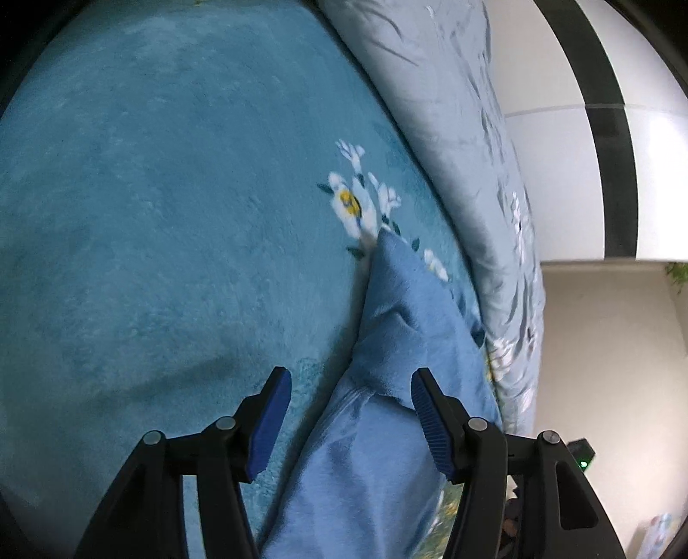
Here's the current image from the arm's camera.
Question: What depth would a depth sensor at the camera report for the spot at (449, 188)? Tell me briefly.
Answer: Estimated at 29.6 centimeters.

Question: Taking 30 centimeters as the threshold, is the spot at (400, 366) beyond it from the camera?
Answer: No

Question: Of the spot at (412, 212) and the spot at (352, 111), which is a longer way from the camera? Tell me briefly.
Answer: The spot at (412, 212) is the farther one.

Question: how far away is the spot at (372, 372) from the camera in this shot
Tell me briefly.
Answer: 17.7 centimeters.

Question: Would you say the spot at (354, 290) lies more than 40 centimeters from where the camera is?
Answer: No

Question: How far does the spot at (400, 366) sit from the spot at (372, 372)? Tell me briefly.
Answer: Just about 2.1 centimeters.

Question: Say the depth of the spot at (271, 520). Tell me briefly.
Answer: That's 14.4 centimeters.

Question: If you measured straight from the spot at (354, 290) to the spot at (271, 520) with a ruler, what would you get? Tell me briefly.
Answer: 19.5 centimeters

